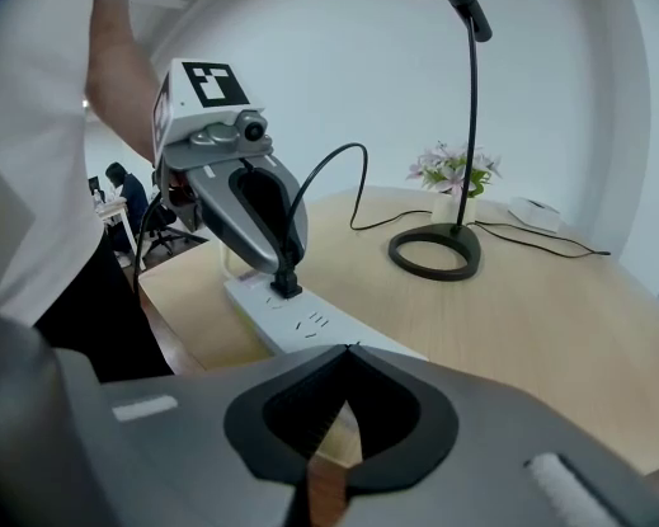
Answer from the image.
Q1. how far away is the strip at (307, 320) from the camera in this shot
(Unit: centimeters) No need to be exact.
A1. 15 centimeters

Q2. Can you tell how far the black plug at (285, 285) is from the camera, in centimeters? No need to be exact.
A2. 16 centimeters

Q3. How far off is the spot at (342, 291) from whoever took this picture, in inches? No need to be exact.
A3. 9 inches

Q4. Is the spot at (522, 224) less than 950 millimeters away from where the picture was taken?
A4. Yes

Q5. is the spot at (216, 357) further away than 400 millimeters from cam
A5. No

